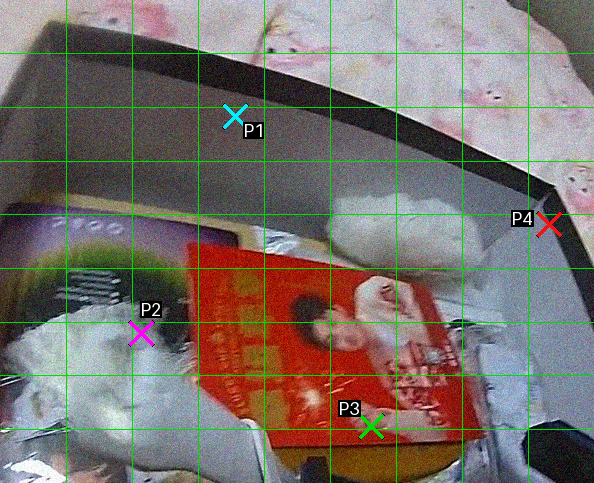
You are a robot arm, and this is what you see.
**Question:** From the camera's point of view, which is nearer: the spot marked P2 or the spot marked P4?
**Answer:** The spot marked P2 is closer.

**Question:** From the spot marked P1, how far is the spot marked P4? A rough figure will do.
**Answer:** It comes to 20 centimeters.

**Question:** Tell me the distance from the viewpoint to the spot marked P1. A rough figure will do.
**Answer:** 21 centimeters or so.

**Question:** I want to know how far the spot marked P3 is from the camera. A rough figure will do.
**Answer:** Close to 17 centimeters.

